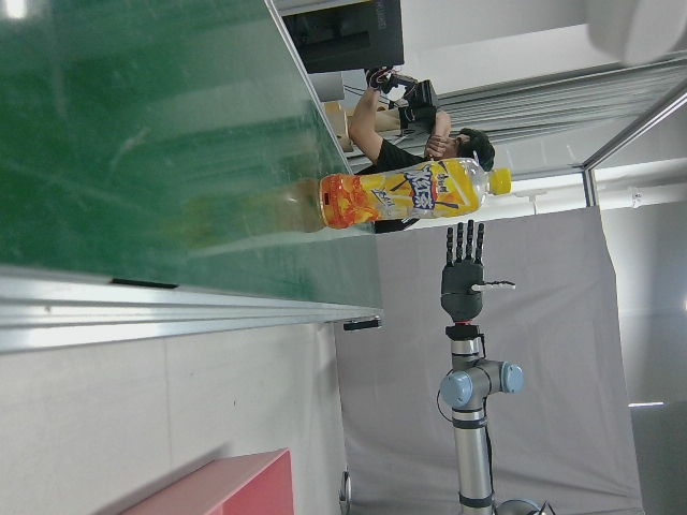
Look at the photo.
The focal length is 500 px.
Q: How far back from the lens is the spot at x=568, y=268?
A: Approximately 1.63 metres.
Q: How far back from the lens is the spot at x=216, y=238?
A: Approximately 0.26 metres.
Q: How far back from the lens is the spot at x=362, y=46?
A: Approximately 1.19 metres.
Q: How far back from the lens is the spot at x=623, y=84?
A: Approximately 2.52 metres.
